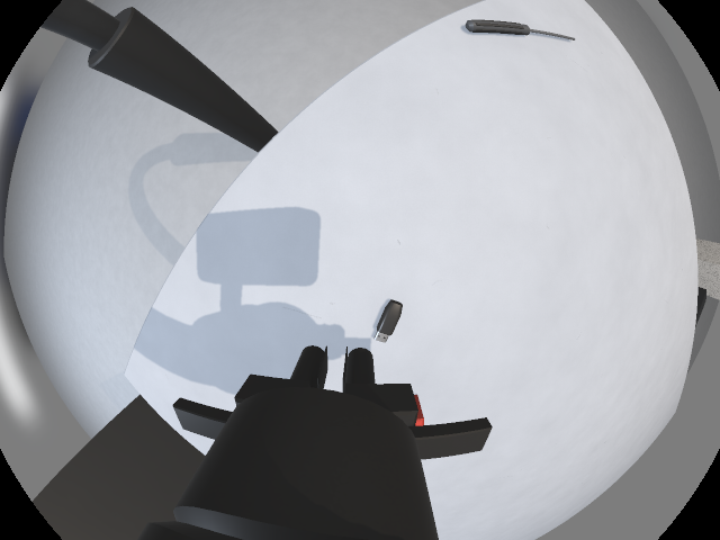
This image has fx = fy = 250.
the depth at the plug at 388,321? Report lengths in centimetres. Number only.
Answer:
14.7
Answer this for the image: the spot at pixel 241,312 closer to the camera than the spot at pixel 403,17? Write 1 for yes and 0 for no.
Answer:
1
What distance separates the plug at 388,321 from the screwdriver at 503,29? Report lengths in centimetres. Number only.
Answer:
23.5
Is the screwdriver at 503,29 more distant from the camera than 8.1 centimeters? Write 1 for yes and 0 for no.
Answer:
1
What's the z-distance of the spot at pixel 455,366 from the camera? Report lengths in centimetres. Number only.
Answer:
16.2
